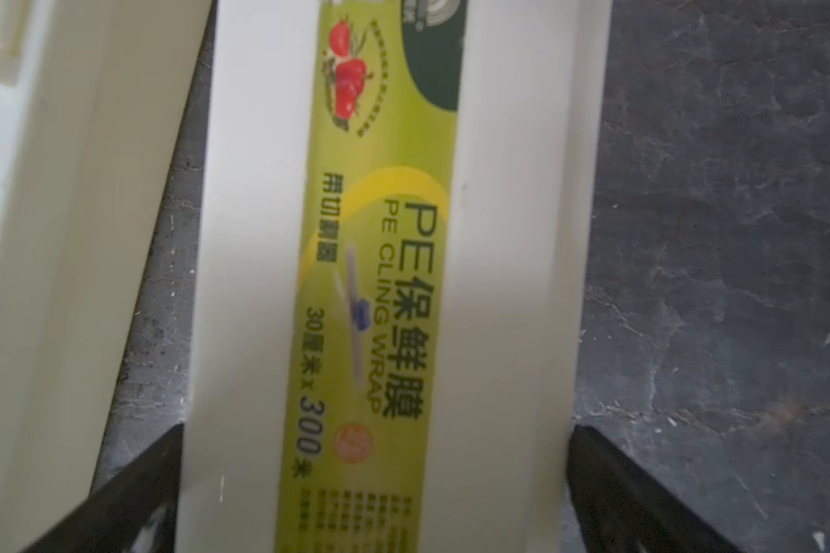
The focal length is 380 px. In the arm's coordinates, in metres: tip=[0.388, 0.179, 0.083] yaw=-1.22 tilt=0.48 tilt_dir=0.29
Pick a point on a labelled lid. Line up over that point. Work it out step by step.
Labelled lid: at (382, 238)
Spot straight below the gripper: (397, 441)
Offset right in the image ≈ -0.004 m
Offset up in the image ≈ 0.047 m
Image right, in the arm's axes = (cos(yaw), sin(yaw)) = (cos(-1.22), sin(-1.22)) = (0.344, -0.939)
Image up, in the arm's axes = (-sin(yaw), cos(yaw)) = (0.939, 0.344)
Move = offset right × image right + offset up × image up = -0.004 × (0.344, -0.939) + 0.047 × (0.939, 0.344) = (0.043, 0.020) m
New position = tip + move = (0.388, 0.179) + (0.043, 0.020) = (0.431, 0.199) m
Distance to move = √(0.043² + 0.020²) = 0.047 m
Already lined up (within 0.02 m)? 0.047 ≥ 0.02, so no
